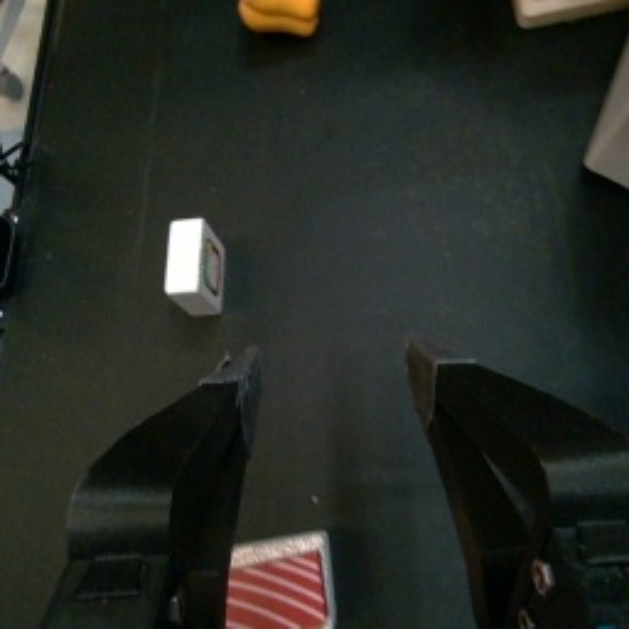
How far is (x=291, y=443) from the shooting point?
0.782 feet

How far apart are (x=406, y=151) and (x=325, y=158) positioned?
2.33 inches

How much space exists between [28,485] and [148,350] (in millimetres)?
102

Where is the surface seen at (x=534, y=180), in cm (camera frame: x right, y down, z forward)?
(14.9, -6.8, 26.2)

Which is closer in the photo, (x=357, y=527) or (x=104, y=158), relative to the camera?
(x=357, y=527)

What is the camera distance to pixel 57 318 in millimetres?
284

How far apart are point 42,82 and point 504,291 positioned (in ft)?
1.360

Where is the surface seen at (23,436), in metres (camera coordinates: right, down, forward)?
(-0.203, 0.064, 0.264)

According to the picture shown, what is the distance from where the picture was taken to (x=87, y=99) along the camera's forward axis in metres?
0.338

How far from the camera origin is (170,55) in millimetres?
337

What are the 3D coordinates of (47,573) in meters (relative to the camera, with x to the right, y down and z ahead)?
(-0.168, 0.122, 0.238)

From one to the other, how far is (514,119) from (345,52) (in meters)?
0.136

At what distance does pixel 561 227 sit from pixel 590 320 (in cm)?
5.0

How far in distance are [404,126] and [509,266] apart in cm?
10.7

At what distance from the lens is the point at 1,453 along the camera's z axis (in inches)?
10.35

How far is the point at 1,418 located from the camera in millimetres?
270

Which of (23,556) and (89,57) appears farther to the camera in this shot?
(89,57)

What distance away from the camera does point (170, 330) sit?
269 mm

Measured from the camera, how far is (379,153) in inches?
11.10

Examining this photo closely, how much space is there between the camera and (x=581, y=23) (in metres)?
0.287

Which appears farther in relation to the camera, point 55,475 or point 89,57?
point 89,57
